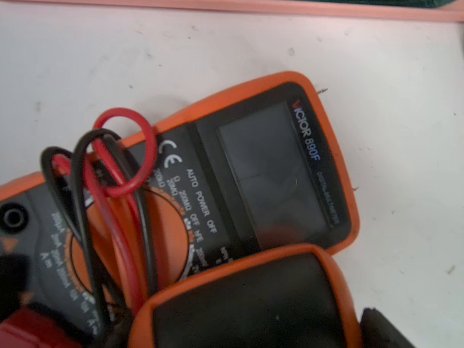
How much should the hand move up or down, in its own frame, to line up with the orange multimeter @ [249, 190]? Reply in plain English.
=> About 37 millimeters up.
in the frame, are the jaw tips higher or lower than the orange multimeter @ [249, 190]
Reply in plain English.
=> In the frame, the jaw tips appear lower than the orange multimeter @ [249, 190].
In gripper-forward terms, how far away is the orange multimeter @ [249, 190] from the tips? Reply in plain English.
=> Close to 28 millimeters.
